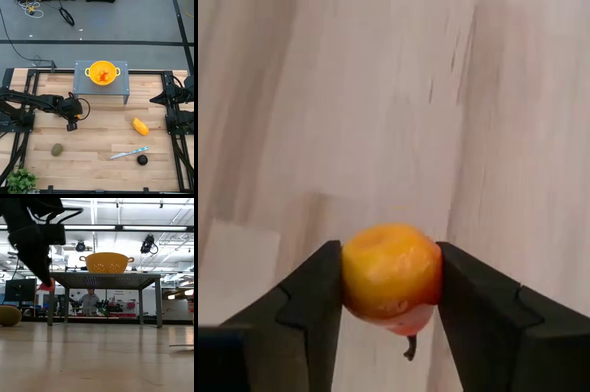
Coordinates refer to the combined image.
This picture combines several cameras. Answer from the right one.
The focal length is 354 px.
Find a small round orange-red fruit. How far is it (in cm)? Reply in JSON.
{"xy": [391, 271], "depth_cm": 8.5}
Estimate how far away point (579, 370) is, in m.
0.04
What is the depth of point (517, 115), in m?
0.21
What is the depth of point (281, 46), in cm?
21.4
